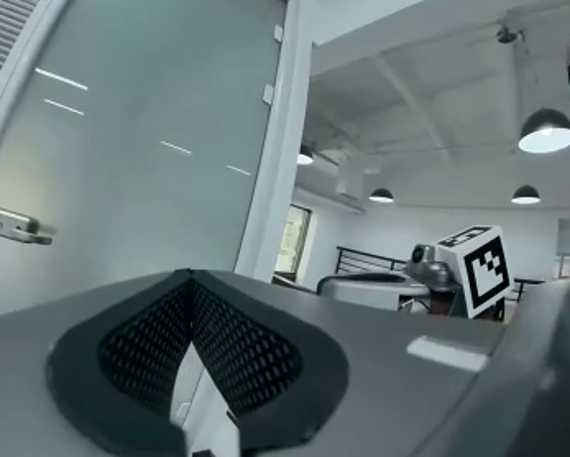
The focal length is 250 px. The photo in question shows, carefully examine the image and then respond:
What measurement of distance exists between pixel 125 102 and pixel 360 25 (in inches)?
43.57

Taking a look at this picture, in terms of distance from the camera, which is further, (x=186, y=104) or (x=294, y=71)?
(x=294, y=71)

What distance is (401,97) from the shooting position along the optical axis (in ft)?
11.973

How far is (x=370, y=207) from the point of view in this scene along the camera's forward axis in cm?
713.1

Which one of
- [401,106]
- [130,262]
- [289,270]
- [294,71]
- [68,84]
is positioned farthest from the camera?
[289,270]

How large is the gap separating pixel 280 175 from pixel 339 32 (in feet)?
2.614

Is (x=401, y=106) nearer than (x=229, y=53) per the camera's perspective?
No

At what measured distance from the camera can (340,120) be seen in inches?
180.40

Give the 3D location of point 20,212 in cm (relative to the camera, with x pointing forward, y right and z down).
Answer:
(43.0, -69.5, 1.6)

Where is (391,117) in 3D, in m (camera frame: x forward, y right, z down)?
(4.254, 1.998, -1.804)

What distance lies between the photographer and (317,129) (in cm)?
485.3

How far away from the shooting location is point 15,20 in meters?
0.228

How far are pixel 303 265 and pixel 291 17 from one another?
625.5 centimetres

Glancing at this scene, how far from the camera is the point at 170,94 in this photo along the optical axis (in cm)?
65.9

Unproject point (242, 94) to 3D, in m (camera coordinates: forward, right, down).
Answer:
(0.865, -0.141, -0.515)

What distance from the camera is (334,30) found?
104.5 cm

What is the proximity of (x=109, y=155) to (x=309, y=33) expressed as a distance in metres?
1.132

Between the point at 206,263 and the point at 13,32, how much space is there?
3.272 feet

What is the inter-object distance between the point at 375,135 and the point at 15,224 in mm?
5590

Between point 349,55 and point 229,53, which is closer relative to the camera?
point 229,53

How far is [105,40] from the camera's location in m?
0.457

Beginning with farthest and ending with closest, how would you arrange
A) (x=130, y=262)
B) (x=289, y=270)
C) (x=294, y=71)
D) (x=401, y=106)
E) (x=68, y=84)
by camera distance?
1. (x=289, y=270)
2. (x=401, y=106)
3. (x=294, y=71)
4. (x=130, y=262)
5. (x=68, y=84)

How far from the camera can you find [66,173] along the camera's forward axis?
0.497 metres
